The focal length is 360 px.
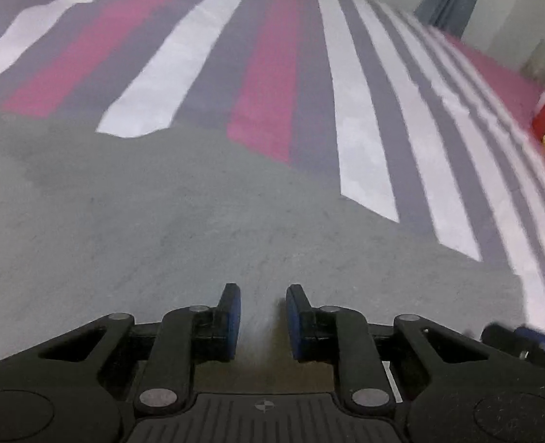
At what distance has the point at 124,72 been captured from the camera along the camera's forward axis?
1.078 ft

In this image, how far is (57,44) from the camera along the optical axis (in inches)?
12.93

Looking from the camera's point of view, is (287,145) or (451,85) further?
(451,85)

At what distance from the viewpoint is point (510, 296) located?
0.921ft

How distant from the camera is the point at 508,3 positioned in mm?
1460

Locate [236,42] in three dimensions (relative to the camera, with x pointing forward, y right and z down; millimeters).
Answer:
(436, -47, -236)

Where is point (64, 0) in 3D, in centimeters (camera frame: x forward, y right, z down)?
(40.0, -31.1, -32.7)

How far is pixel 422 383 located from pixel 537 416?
29mm

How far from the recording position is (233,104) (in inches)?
13.56

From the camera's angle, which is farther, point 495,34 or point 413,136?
point 495,34

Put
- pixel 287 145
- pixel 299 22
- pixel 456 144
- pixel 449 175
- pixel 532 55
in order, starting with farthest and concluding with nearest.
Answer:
pixel 532 55
pixel 299 22
pixel 456 144
pixel 449 175
pixel 287 145

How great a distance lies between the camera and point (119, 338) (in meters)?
0.082

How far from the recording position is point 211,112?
0.326 metres

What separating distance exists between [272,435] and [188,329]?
0.043m

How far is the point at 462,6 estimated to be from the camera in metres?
1.464

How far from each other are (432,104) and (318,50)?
20.1 cm

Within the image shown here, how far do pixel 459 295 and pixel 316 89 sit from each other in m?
0.285

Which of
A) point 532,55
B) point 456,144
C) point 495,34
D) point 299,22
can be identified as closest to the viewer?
point 456,144

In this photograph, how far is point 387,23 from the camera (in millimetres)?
787

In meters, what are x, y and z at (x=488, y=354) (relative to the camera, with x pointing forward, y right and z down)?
(0.072, 0.052, 0.033)

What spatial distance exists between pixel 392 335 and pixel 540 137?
88.1 cm

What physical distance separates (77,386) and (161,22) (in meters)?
0.487

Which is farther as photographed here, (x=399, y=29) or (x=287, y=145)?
(x=399, y=29)
